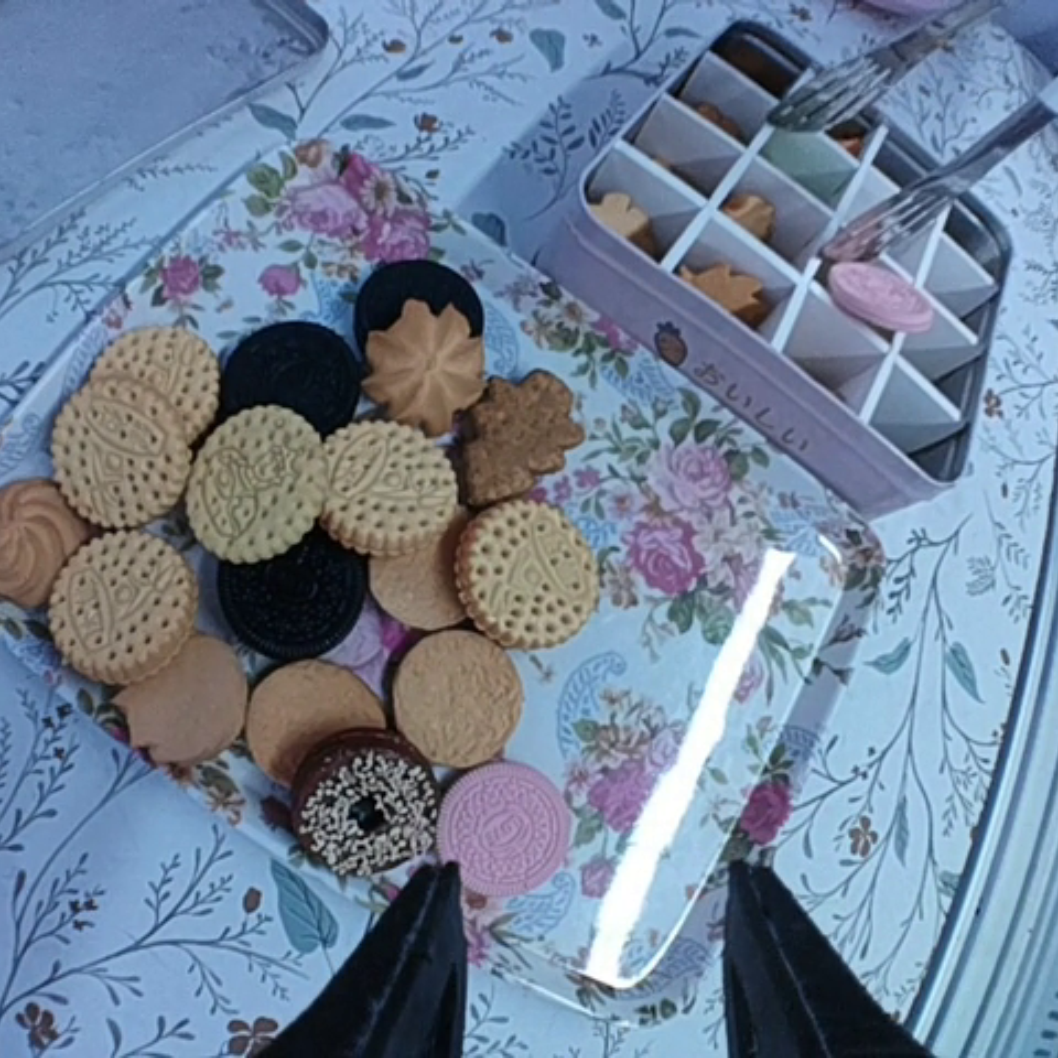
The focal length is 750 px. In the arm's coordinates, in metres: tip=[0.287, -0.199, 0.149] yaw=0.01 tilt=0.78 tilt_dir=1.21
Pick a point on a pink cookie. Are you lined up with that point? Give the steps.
Pink cookie: at (503, 821)
Spot straight below the gripper: (445, 799)
Offset right in the image ≈ 0.019 m
Offset up in the image ≈ -0.006 m
Image right, in the arm's axes = (cos(yaw), sin(yaw)) = (cos(0.01), sin(0.01)) = (1.000, 0.010)
Image up, in the arm's axes = (-sin(yaw), cos(yaw)) = (-0.010, 1.000)
Move = offset right × image right + offset up × image up = 0.019 × (1.000, 0.010) + (-0.006) × (-0.010, 1.000) = (0.019, -0.006) m
New position = tip + move = (0.287, -0.199) + (0.019, -0.006) = (0.306, -0.205) m
Distance to move = √(0.019² + (-0.006)²) = 0.01992 m
Lined up (within 0.02 m)? 0.01992 < 0.02, so yes
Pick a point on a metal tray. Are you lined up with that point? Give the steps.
Metal tray: at (29, 100)
Spot straight below the gripper: (445, 799)
Offset right in the image ≈ -0.208 m
Offset up in the image ≈ 0.261 m
Image right, in the arm's axes = (cos(yaw), sin(yaw)) = (cos(0.01), sin(0.01)) = (1.000, 0.010)
Image up, in the arm's axes = (-sin(yaw), cos(yaw)) = (-0.010, 1.000)
Move = offset right × image right + offset up × image up = -0.208 × (1.000, 0.010) + 0.261 × (-0.010, 1.000) = (-0.211, 0.259) m
New position = tip + move = (0.287, -0.199) + (-0.211, 0.259) = (0.076, 0.060) m
Distance to move = √((-0.211)² + 0.259²) = 0.334 m
Lined up (within 0.02 m)? 0.334 ≥ 0.02, so no
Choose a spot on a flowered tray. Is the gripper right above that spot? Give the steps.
Flowered tray: at (671, 721)
Spot straight below the gripper: (445, 799)
Offset right in the image ≈ 0.079 m
Offset up in the image ≈ 0.025 m
Image right, in the arm's axes = (cos(yaw), sin(yaw)) = (cos(0.01), sin(0.01)) = (1.000, 0.010)
Image up, in the arm's axes = (-sin(yaw), cos(yaw)) = (-0.010, 1.000)
Move = offset right × image right + offset up × image up = 0.079 × (1.000, 0.010) + 0.025 × (-0.010, 1.000) = (0.079, 0.026) m
New position = tip + move = (0.287, -0.199) + (0.079, 0.026) = (0.366, -0.173) m
Distance to move = √(0.079² + 0.026²) = 0.083 m
Lined up (within 0.02 m)? 0.083 ≥ 0.02, so no
